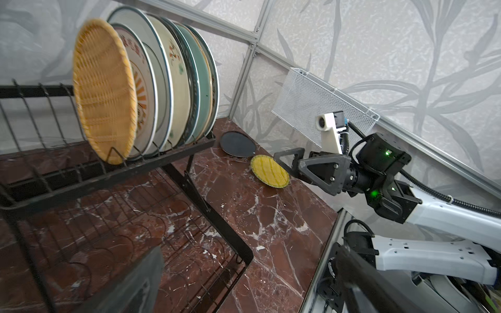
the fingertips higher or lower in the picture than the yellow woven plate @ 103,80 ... Lower.
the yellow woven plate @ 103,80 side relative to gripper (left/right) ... Left.
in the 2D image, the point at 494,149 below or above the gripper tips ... Above.
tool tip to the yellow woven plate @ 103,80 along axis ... 8 in.
